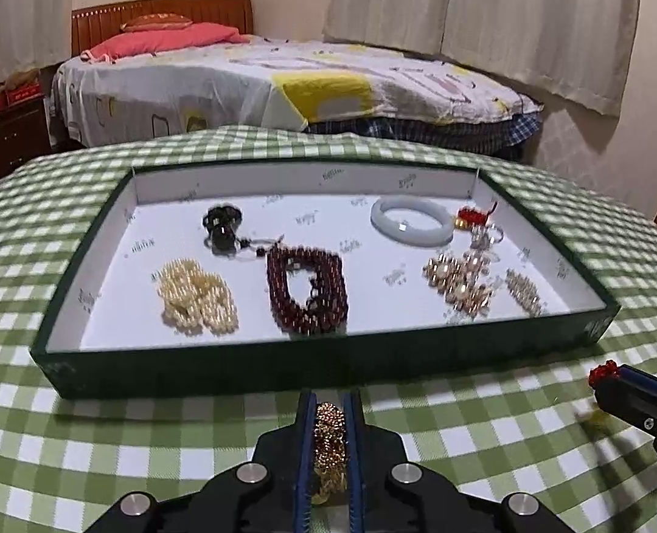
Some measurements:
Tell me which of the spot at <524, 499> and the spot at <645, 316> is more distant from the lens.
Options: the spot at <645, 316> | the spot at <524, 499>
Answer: the spot at <645, 316>
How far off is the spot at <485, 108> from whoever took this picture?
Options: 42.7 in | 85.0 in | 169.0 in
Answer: 42.7 in
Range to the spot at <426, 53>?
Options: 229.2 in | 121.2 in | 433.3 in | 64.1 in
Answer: 64.1 in
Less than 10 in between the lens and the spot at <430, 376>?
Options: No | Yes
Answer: Yes
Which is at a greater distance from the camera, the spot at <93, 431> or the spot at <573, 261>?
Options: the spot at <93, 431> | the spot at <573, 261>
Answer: the spot at <573, 261>
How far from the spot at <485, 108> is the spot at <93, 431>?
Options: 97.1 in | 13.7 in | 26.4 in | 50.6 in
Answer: 50.6 in
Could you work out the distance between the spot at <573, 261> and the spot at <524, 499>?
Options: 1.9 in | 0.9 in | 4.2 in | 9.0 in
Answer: 9.0 in
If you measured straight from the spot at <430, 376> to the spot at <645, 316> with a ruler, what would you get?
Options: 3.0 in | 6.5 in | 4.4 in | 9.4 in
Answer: 9.4 in
